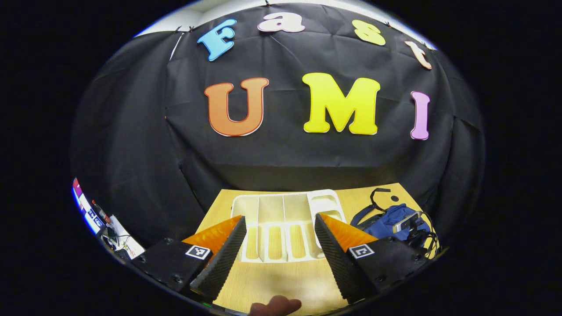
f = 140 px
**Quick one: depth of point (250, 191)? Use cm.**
Point (250, 191) sits about 67.7 cm away.

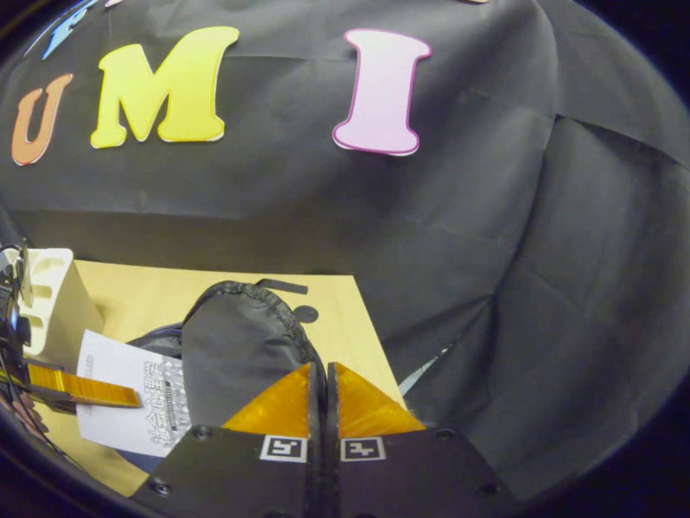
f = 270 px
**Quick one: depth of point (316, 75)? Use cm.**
Point (316, 75) sits about 40.3 cm away.

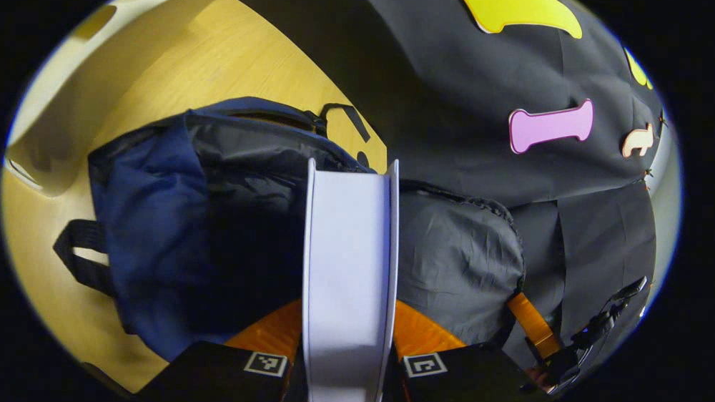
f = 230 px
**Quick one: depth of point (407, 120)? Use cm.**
Point (407, 120) sits about 50.7 cm away.

